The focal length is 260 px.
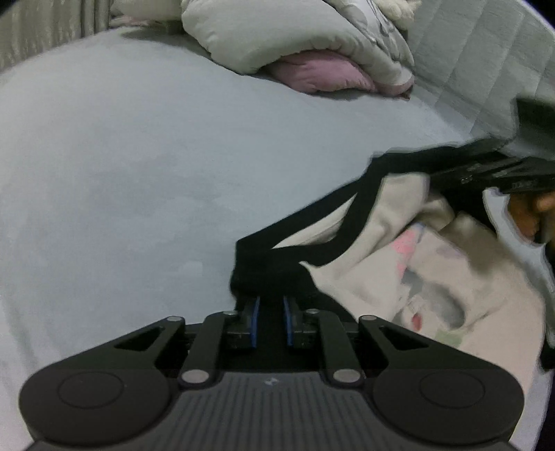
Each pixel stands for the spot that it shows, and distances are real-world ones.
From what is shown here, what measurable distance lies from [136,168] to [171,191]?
0.048 meters

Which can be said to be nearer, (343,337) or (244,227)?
(343,337)

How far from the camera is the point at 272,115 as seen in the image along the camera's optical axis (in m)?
0.309

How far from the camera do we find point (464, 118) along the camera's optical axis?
58.1 centimetres

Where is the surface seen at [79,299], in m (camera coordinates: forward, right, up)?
(0.125, -0.121, -0.038)

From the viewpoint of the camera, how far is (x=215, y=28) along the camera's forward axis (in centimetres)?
38.5

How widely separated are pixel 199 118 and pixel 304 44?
0.774ft

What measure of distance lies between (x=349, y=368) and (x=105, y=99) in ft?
1.340

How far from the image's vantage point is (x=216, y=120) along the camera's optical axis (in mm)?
275

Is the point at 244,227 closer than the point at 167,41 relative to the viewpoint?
Yes

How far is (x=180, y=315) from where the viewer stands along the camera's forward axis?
13.9 cm

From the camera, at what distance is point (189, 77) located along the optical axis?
348 mm

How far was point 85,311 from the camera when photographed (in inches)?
4.83

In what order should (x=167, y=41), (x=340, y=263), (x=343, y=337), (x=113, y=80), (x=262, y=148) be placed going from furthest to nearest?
(x=167, y=41)
(x=113, y=80)
(x=262, y=148)
(x=340, y=263)
(x=343, y=337)

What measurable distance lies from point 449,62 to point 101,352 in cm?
98.6

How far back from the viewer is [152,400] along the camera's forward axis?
0.045 m

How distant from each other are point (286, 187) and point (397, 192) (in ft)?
0.319

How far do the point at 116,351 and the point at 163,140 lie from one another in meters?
0.225

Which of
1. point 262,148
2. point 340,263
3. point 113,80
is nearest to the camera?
point 340,263

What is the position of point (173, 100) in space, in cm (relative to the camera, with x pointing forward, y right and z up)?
(29.0, -13.1, 18.6)

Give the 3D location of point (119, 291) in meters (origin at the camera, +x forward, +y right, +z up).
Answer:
(0.137, -0.093, -0.032)

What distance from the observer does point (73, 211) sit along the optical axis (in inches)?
6.31

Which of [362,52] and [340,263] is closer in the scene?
[340,263]
